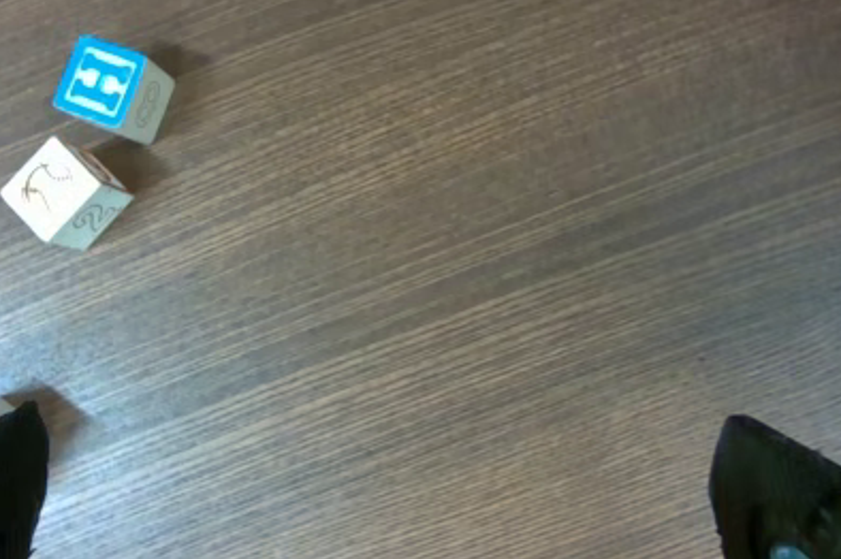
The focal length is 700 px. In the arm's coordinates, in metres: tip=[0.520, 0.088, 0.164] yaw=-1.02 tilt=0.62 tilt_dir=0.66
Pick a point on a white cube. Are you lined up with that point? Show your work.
White cube: at (60, 193)
Spot straight below the gripper: (417, 369)
Error right in the picture ≈ -0.133 m
Error up in the picture ≈ 0.065 m
Picture right, in the arm's axes = (cos(yaw), sin(yaw)) = (cos(-1.02), sin(-1.02)) = (0.523, -0.852)
Picture up, in the arm's axes = (-sin(yaw), cos(yaw)) = (0.852, 0.523)
Move = error right × picture right + error up × picture up = -0.133 × (0.523, -0.852) + 0.065 × (0.852, 0.523) = (-0.014, 0.147) m
Target = tip + move = (0.520, 0.088) + (-0.014, 0.147) = (0.506, 0.235) m
Distance to move = √((-0.014)² + 0.147²) = 0.148 m
Lined up (within 0.02 m)? 0.148 ≥ 0.02, so no
